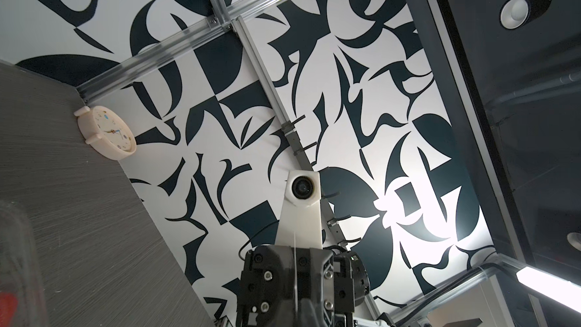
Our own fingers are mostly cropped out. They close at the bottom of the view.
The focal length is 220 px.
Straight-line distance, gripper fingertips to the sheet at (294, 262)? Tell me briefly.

87 mm.

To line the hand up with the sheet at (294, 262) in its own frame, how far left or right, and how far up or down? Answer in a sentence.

Move the gripper 1 mm to the right and 44 mm down.

